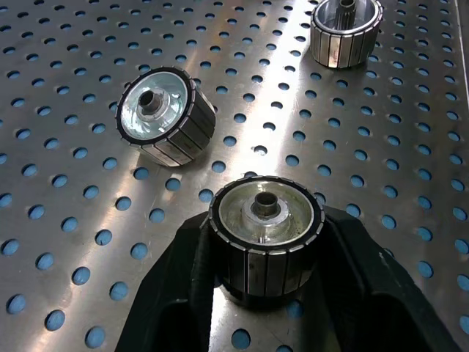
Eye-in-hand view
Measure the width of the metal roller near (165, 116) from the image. 0.041 m.
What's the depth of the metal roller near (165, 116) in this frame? 0.111 m.
